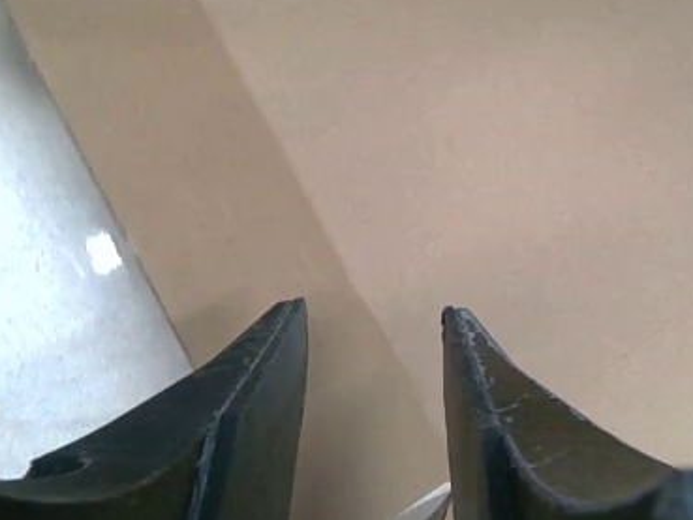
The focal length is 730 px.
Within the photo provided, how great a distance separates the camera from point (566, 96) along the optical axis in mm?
227

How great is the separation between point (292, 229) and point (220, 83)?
4.4cm

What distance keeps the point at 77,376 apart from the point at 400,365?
80mm

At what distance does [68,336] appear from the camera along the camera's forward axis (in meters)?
0.181

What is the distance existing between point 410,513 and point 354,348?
0.148ft

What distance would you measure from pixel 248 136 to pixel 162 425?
0.118 meters

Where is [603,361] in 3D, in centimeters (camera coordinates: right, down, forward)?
(7.7, 3.0, 21.6)

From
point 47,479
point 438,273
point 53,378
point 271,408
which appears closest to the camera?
point 47,479

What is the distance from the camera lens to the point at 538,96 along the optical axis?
0.224 meters

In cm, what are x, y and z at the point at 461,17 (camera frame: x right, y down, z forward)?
(3.5, -7.5, 22.0)

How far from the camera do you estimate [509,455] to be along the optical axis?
77 mm

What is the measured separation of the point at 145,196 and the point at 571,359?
12.8 cm

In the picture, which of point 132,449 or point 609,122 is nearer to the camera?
point 132,449

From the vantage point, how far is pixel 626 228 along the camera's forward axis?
225 millimetres

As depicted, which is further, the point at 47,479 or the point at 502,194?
the point at 502,194

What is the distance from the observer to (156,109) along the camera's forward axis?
0.628 feet

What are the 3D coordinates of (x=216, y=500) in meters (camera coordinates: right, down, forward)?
(-0.013, 0.024, 0.077)

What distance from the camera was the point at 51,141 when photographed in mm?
187

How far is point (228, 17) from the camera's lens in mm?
201

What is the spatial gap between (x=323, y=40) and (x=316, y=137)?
2.9 cm

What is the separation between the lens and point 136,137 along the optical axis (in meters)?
0.189

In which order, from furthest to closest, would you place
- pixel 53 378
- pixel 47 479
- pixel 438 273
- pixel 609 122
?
pixel 609 122, pixel 438 273, pixel 53 378, pixel 47 479

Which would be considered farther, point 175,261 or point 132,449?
point 175,261
